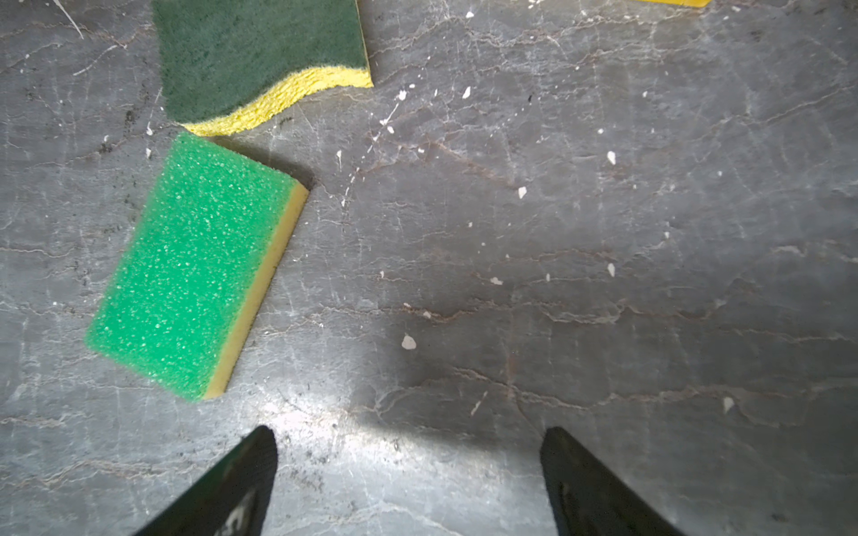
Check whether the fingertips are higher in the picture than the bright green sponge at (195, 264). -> no
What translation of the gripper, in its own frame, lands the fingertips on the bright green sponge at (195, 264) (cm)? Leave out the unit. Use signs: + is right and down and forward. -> -10.6, -2.1, +7.5
